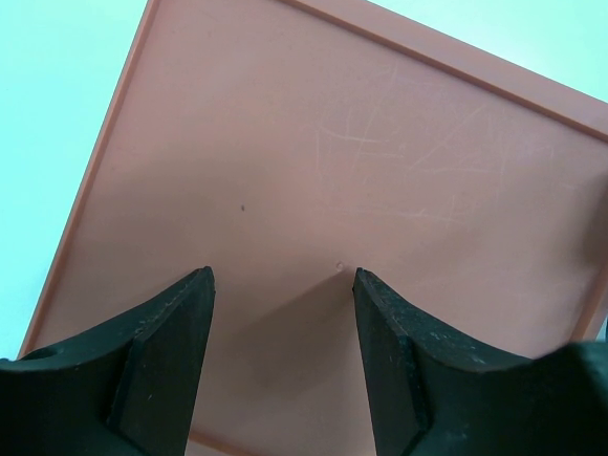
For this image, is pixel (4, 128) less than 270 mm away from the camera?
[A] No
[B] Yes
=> B
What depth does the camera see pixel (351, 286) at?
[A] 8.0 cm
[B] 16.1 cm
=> B
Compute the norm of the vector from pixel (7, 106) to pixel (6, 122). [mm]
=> 6 mm
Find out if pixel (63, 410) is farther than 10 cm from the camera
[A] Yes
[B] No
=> B
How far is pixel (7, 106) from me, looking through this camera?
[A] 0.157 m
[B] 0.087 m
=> A
